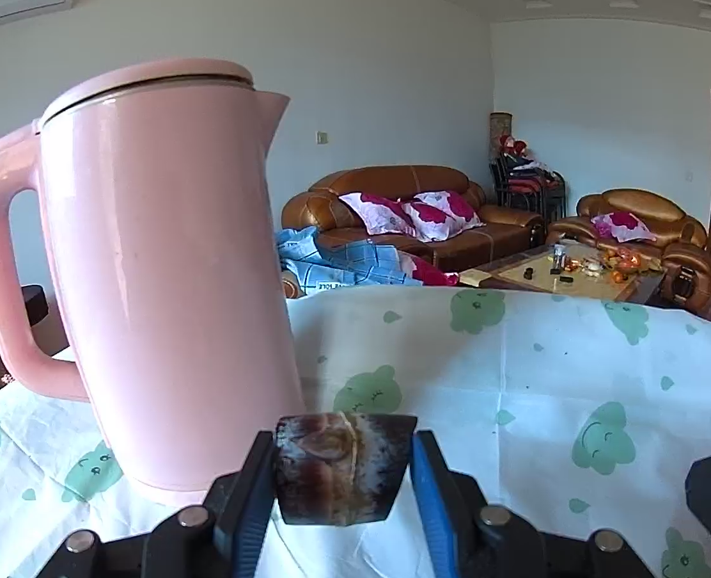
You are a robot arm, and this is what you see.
What depth does the camera see the point at <438, 94> at (inches)? 137.8 in
What depth does the camera see the point at <639, 575> at (inches)? 1.8 in
What depth does the camera see the point at <388, 527> at (inches)? 6.8 in
What depth does the camera see the point at <72, 333> at (inches)? 6.8 in
What depth does the camera see the point at <330, 253> at (inches)? 55.3 in
What depth does the camera see the point at <633, 167> at (inches)? 125.4 in
Taking 4 in as the threshold, is the point at <116, 221> beyond it from the camera? Write 1 for yes and 0 for no. 1
Distance between the point at <330, 253> and the point at <438, 94> please
Give it in inches. 115.1 in
